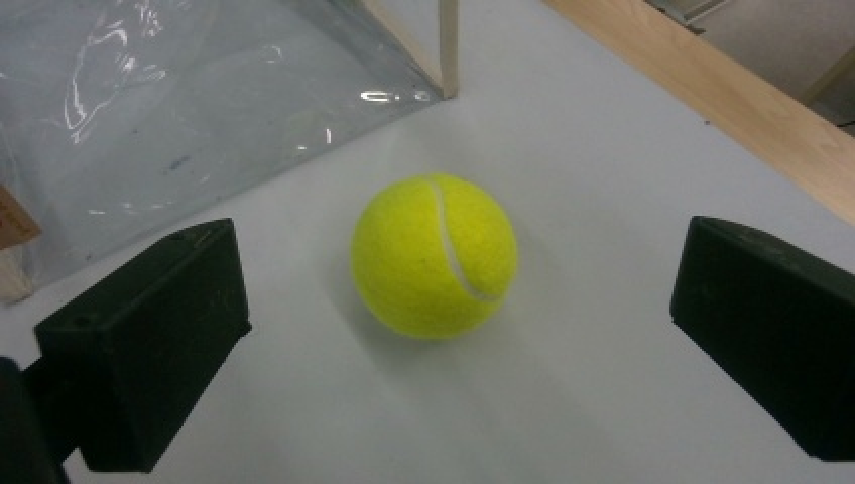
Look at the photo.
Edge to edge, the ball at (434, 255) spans 63 mm.
